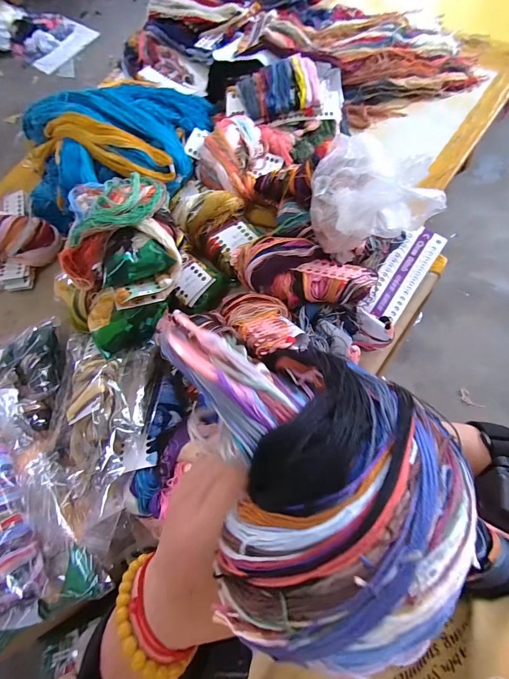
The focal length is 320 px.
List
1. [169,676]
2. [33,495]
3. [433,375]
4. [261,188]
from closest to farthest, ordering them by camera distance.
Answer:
1. [169,676]
2. [33,495]
3. [261,188]
4. [433,375]

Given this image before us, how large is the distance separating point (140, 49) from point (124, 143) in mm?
734

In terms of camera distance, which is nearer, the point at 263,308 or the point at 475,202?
the point at 263,308

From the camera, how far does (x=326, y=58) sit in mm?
828

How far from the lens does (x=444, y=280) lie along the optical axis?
1.422 metres

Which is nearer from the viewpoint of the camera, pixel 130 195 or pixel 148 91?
pixel 130 195

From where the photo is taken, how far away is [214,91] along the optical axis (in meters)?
0.958

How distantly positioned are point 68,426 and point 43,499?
12.8cm

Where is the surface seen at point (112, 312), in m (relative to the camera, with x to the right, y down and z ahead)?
(-0.281, -0.054, 0.627)

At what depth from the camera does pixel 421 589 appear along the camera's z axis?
0.108 metres

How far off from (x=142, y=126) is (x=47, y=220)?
0.370 meters

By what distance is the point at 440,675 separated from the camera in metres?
0.170

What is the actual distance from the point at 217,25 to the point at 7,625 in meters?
1.640

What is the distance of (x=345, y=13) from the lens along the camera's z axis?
1.057 m

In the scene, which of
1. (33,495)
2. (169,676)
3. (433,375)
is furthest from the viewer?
(433,375)

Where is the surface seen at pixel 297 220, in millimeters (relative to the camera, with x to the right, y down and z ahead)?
(92, -252, 674)

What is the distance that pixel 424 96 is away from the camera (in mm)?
875

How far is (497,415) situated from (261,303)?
116.1 centimetres

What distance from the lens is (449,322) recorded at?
1.352 meters

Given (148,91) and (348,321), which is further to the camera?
(148,91)

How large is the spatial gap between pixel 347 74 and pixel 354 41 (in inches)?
3.87

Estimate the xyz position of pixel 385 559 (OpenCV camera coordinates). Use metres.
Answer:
(0.044, 0.074, 0.107)

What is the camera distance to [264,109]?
819 millimetres
